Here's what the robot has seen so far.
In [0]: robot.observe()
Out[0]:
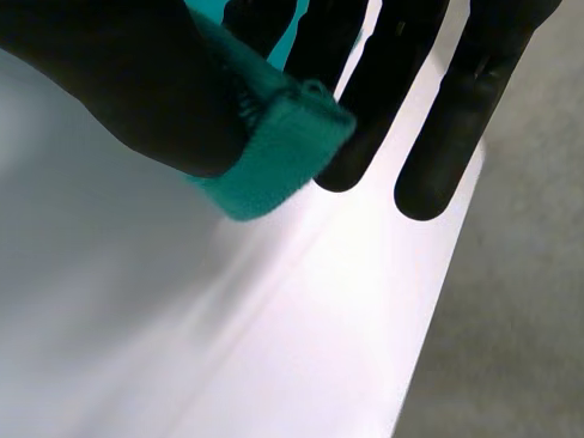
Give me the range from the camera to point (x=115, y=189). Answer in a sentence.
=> The distance between the lens and point (x=115, y=189) is 0.228 metres.
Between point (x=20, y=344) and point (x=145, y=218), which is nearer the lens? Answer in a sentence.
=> Comparing point (x=145, y=218) with point (x=20, y=344), the nearer to the camera is point (x=20, y=344).
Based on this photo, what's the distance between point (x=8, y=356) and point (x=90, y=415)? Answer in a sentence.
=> Taking depth into account, point (x=8, y=356) and point (x=90, y=415) are 0.040 metres apart.
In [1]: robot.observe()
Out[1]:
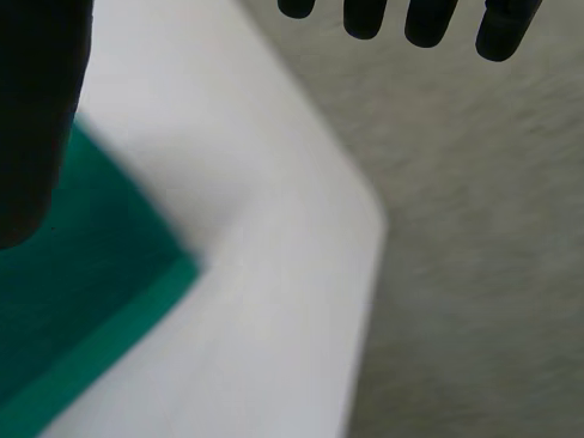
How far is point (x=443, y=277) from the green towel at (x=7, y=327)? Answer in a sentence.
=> As the crow flies, point (x=443, y=277) to the green towel at (x=7, y=327) is 0.610 metres.
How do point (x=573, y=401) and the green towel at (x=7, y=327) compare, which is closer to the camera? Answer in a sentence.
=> The nearer to the camera, of point (x=573, y=401) and the green towel at (x=7, y=327), is the green towel at (x=7, y=327).
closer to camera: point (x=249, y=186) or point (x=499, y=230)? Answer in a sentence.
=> Weighing point (x=249, y=186) against point (x=499, y=230) for camera distance, the nearer is point (x=249, y=186).
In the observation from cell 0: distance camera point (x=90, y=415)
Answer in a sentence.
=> Along the camera's viewing axis, point (x=90, y=415) is 0.187 metres out.
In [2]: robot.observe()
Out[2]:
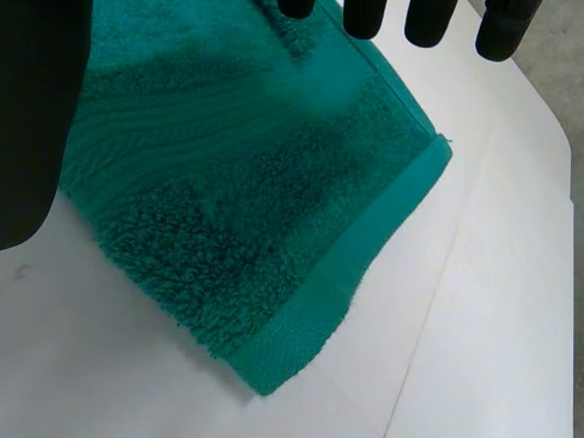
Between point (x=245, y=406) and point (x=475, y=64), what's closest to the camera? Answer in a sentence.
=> In the comparison between point (x=245, y=406) and point (x=475, y=64), the closer to the camera is point (x=245, y=406).
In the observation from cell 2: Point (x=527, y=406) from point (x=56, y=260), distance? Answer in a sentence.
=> A straight line from point (x=527, y=406) to point (x=56, y=260) would be 0.251 metres long.
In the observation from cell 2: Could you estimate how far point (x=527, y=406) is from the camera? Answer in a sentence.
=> The depth of point (x=527, y=406) is 0.263 metres.
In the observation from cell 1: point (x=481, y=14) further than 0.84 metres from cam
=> no
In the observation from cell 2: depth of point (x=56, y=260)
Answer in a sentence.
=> The camera sees point (x=56, y=260) at a depth of 0.136 metres.
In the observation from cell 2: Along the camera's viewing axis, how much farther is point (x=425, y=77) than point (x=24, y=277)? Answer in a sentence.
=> The camera's distance to point (x=425, y=77) is greater than its distance to point (x=24, y=277) by 0.240 metres.
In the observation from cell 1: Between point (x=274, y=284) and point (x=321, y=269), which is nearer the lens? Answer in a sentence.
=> Looking at point (x=321, y=269) and point (x=274, y=284), the camera sits closer to point (x=274, y=284).
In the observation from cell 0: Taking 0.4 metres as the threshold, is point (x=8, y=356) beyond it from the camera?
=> no
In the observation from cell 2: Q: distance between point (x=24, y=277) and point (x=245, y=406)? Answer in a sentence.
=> Measured in 3D, the distance from point (x=24, y=277) to point (x=245, y=406) is 0.079 metres.
